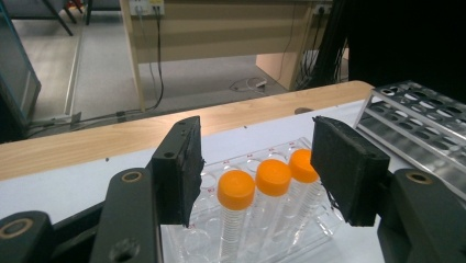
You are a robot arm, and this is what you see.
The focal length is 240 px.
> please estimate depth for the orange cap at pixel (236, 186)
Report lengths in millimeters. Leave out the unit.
132
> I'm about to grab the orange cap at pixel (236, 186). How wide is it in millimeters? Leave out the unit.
20
